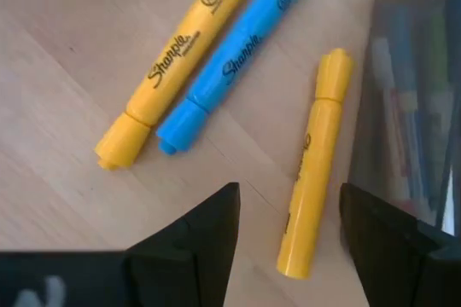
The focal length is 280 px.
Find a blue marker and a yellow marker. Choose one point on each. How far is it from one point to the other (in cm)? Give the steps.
Blue marker: pixel (178, 130), depth ~ 13.3 cm
Yellow marker: pixel (296, 252), depth ~ 13.8 cm
Difference across the image ~ 8.3 cm
Depth difference = 13.8 - 13.3 = 0.5 cm
Distance = sqrt(difference across the image**2 + depth difference**2) = sqrt(8.3**2 + 0.5**2) = 8.3 cm
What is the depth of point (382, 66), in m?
0.152
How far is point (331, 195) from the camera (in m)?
0.158
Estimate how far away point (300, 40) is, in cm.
15.6
